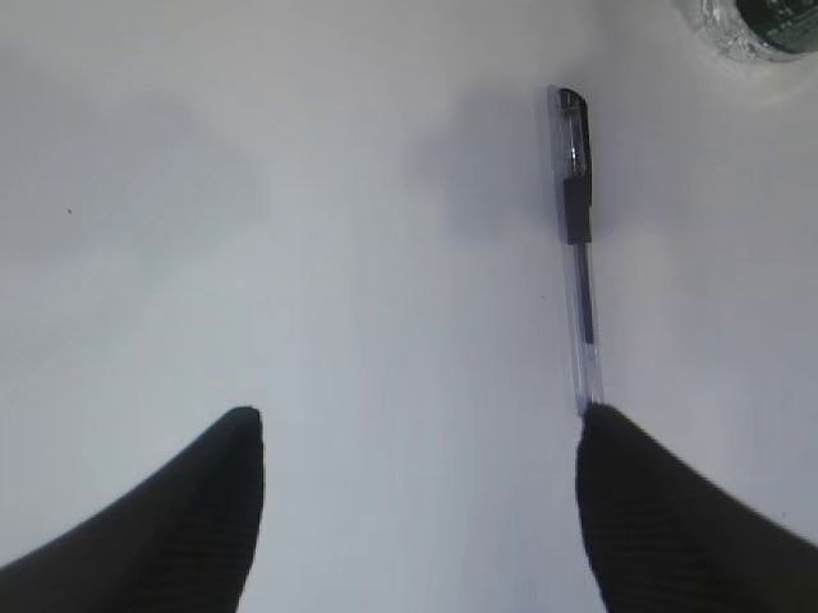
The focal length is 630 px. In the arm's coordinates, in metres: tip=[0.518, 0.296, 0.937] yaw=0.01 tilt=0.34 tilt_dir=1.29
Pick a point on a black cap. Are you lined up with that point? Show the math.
Black cap: pixel (579, 236)
Going straight down, the gripper lands at: (380, 339)
Error right in the picture ≈ 0.088 m
Error up in the picture ≈ 0.047 m
Picture right, in the arm's axes = (cos(yaw), sin(yaw)) = (cos(0.01), sin(0.01)) = (1.000, 0.010)
Picture up, in the arm's axes = (-sin(yaw), cos(yaw)) = (-0.010, 1.000)
Move = error right · picture right + error up · picture up = 0.088 · (1.000, 0.010) + 0.047 · (-0.010, 1.000) = (0.088, 0.048) m
Goal = tip + move = (0.518, 0.296) + (0.088, 0.048) = (0.606, 0.344) m
Length of the move = √(0.088² + 0.048²) = 0.100 m
Lined up (within 0.02 m)? 0.100 ≥ 0.02, so no
